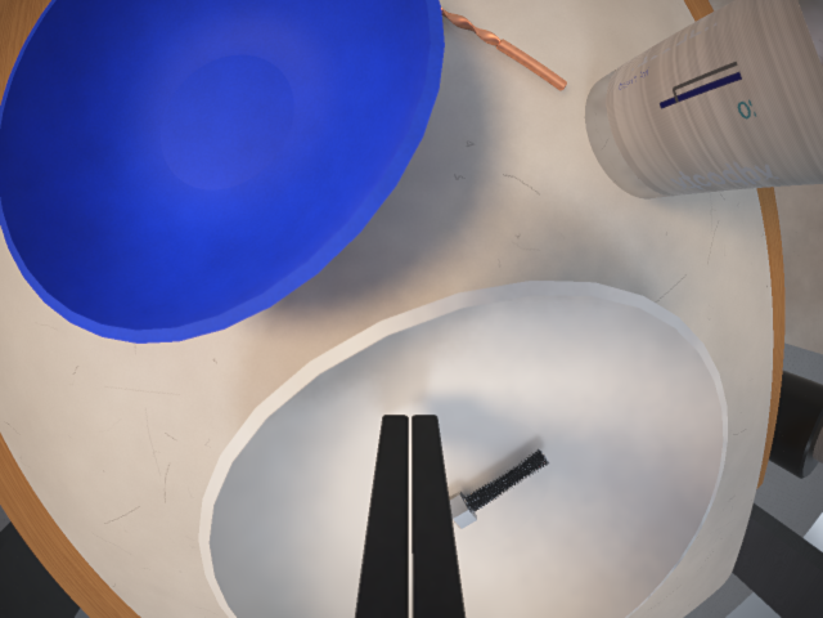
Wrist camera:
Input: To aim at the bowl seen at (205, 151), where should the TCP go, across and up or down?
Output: 6.8 cm left / 8.7 cm up.
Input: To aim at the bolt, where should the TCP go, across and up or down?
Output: 3.0 cm right / 3.6 cm down.
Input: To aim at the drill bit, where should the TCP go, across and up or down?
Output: 3.6 cm right / 12.6 cm up.
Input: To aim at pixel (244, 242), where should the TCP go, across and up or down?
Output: 4.8 cm left / 5.6 cm up.
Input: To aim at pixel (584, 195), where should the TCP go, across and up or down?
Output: 6.6 cm right / 7.4 cm up.
